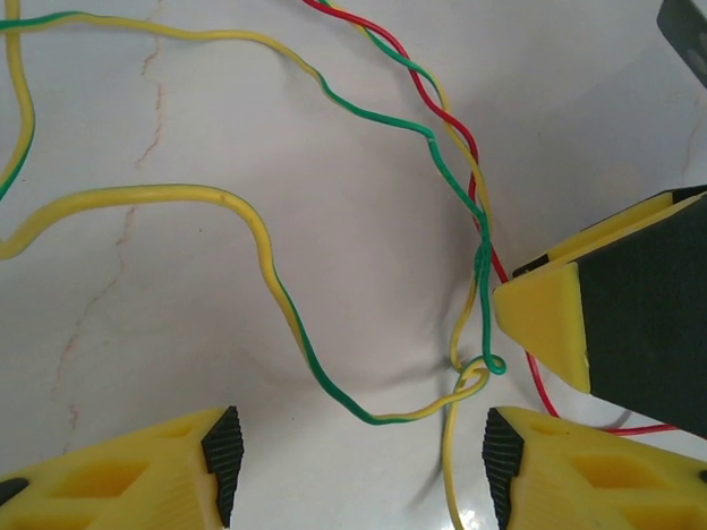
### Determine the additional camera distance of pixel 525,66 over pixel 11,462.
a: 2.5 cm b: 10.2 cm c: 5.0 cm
b

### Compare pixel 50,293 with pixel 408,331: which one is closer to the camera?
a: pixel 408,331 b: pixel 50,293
b

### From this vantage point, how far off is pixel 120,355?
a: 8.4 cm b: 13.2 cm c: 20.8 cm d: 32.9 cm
b

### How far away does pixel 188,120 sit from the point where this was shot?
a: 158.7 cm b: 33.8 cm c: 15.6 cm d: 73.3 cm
c

